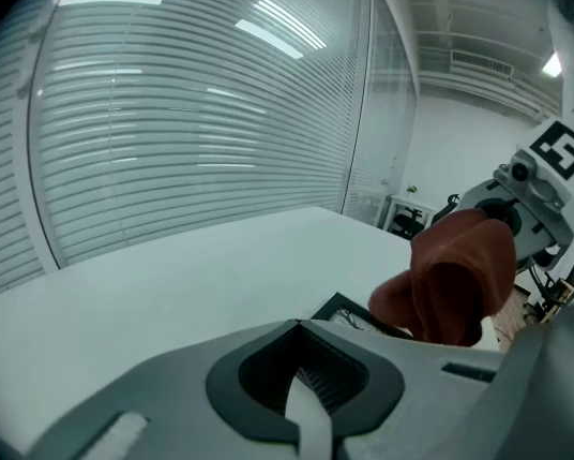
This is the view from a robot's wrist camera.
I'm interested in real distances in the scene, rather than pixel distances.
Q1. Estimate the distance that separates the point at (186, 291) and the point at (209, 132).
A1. 33.5 centimetres

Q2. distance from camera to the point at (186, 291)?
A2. 20.7 centimetres

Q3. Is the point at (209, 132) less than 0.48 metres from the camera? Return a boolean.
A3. True

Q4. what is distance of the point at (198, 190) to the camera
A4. 36.5 centimetres

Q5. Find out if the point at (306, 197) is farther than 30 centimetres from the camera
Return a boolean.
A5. True

